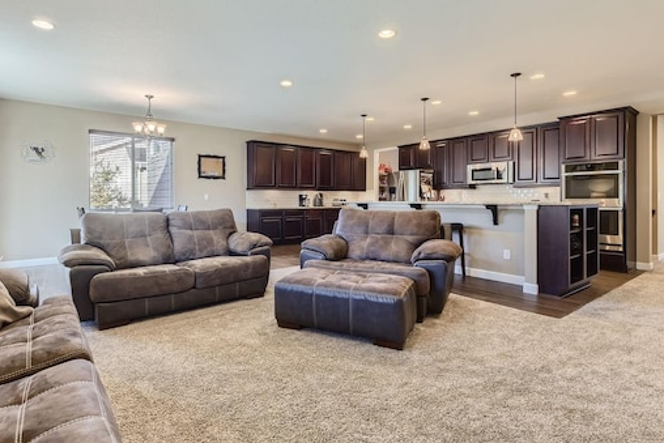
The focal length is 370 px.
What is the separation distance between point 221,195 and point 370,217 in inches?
183

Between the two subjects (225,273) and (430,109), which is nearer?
(225,273)

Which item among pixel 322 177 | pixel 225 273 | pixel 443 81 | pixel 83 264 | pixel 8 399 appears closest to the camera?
pixel 8 399

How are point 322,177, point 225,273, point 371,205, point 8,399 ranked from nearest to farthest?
point 8,399
point 225,273
point 371,205
point 322,177

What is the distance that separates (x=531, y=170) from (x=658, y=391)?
5.23 m

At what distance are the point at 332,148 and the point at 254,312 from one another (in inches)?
279

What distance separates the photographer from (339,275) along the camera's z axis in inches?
122

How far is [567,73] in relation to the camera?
15.3 feet

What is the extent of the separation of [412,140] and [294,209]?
10.7ft

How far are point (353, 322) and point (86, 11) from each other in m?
3.27

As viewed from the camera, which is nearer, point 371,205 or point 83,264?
point 83,264

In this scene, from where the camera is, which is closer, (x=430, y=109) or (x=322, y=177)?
(x=430, y=109)

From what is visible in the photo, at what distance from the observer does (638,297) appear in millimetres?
4227

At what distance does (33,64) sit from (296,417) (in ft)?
15.6

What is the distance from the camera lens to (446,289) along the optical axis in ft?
11.0

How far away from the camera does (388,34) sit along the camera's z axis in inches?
136

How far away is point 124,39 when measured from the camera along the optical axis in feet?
11.2

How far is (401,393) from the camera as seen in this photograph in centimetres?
209

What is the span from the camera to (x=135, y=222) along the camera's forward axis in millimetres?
3736

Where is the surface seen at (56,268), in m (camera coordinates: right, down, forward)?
(-4.15, 0.70, 5.42)

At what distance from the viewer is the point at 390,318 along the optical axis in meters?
2.61

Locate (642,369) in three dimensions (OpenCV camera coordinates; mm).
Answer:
(1901, 903, 2470)

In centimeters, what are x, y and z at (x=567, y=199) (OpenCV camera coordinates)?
(380, -38, 630)
